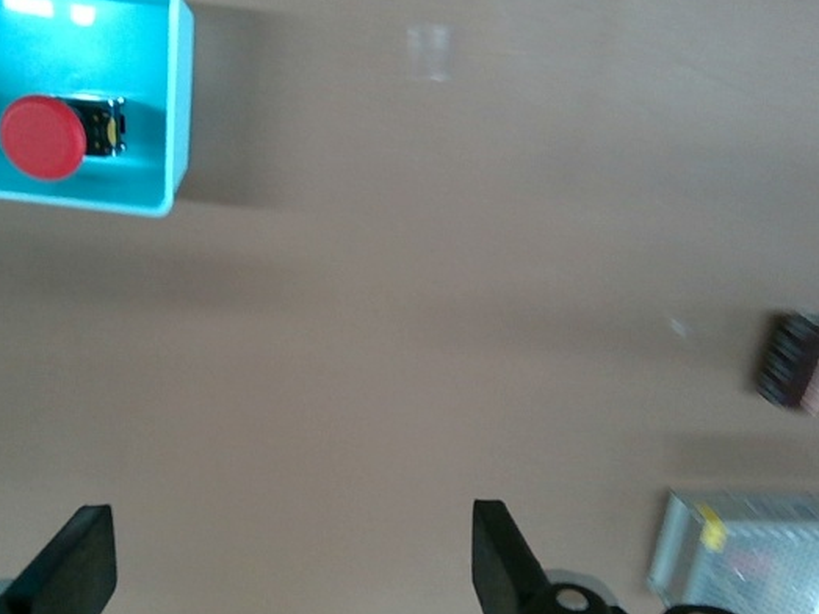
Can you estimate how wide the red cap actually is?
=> 3.8 cm
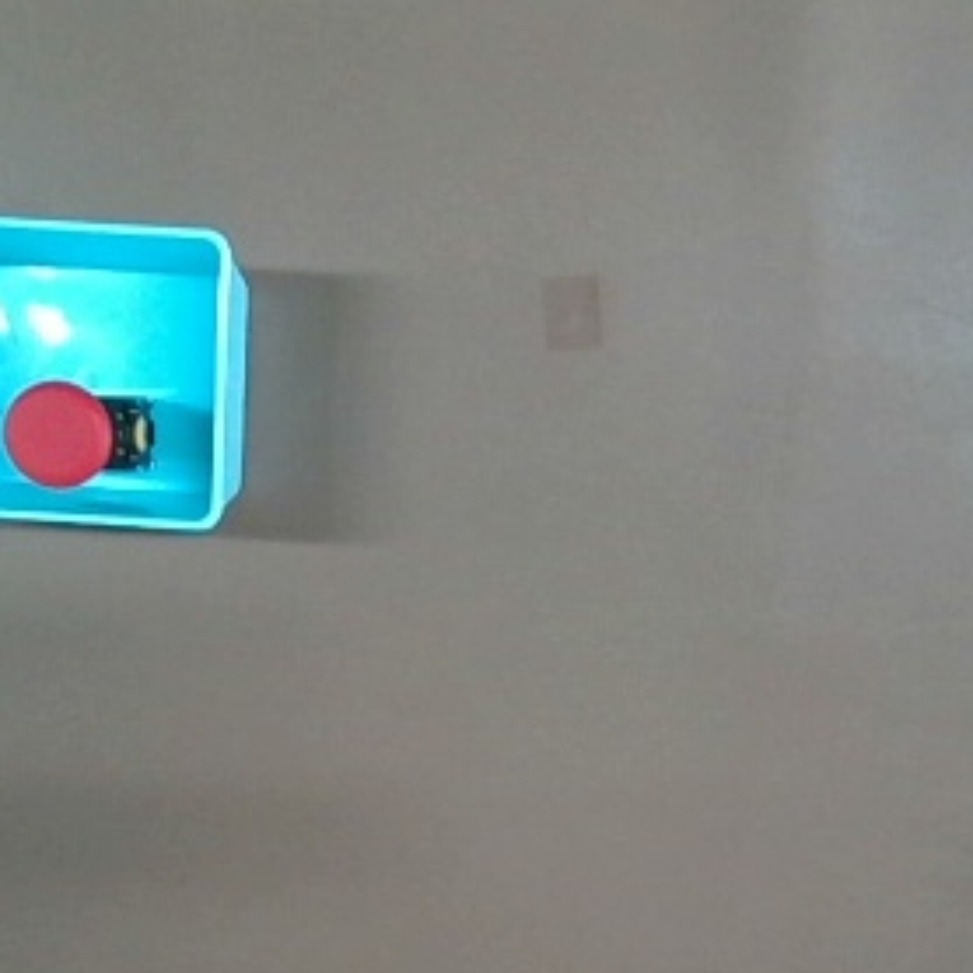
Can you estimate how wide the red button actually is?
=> 3.8 cm
